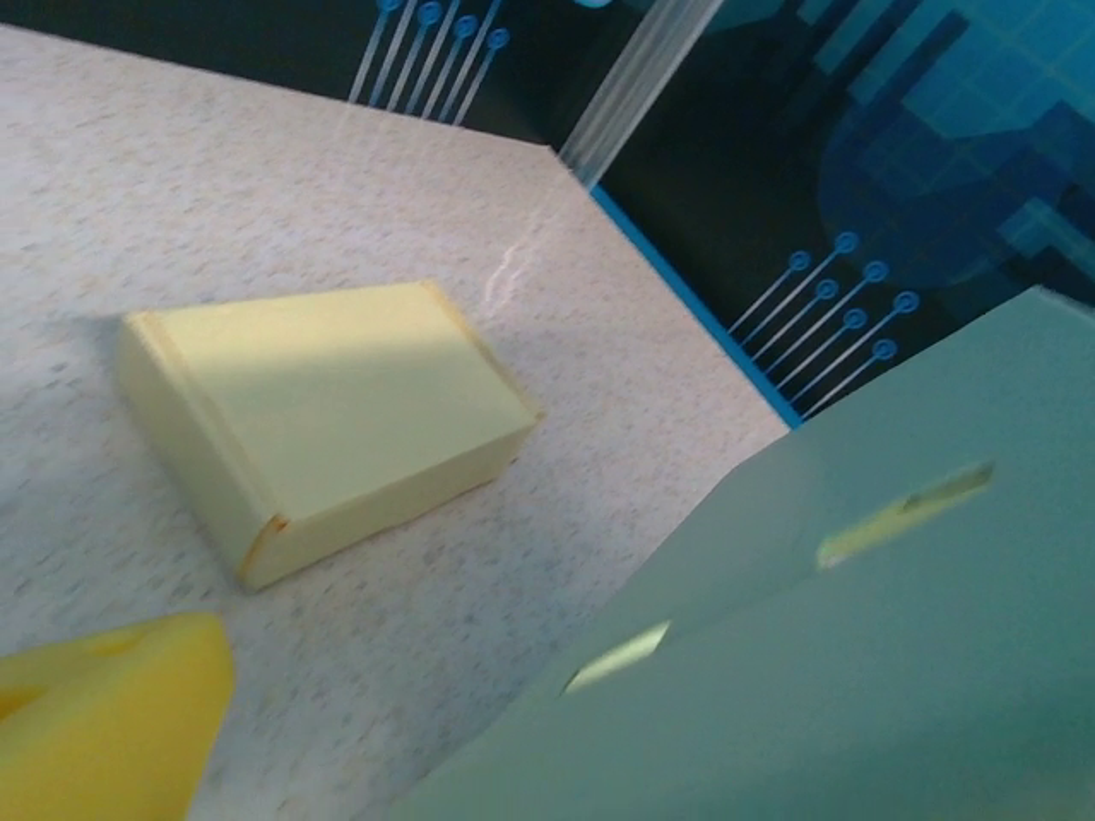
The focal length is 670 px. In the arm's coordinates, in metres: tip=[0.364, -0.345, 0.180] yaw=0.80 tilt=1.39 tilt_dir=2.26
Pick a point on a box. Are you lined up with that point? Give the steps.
Box: at (313, 419)
Spot straight below the gripper: below the image
Offset right in the image ≈ -0.038 m
Offset up in the image ≈ 0.143 m
Image right, in the arm's axes = (cos(yaw), sin(yaw)) = (cos(0.80), sin(0.80)) = (0.697, 0.717)
Image up, in the arm's axes = (-sin(yaw), cos(yaw)) = (-0.717, 0.697)
Move = offset right × image right + offset up × image up = -0.038 × (0.697, 0.717) + 0.143 × (-0.717, 0.697) = (-0.129, 0.072) m
Target = tip + move = (0.364, -0.345) + (-0.129, 0.072) = (0.235, -0.273) m
Distance to move = √((-0.129)² + 0.072²) = 0.148 m
Lined up (within 0.02 m)? 0.148 ≥ 0.02, so no
